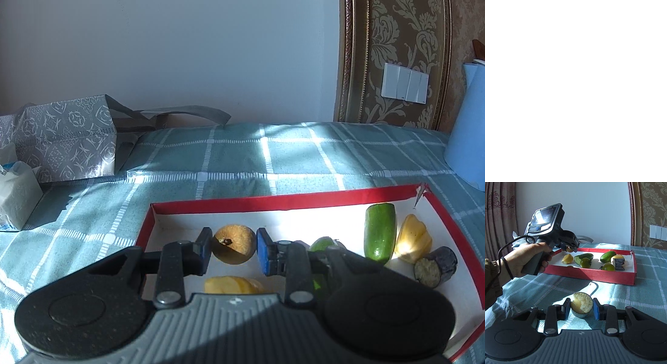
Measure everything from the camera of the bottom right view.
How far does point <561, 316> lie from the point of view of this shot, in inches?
3.6 inches or so.
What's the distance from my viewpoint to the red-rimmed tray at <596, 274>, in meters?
Roughly 0.249 meters.
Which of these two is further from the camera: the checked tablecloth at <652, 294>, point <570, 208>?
That would be point <570, 208>.
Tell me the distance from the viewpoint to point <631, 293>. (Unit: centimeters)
It's about 20.5 centimeters away.
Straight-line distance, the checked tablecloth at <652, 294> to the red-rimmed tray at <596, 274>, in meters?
approx 0.144 meters
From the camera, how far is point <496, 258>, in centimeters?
It's roughly 87.5 centimeters from the lens.
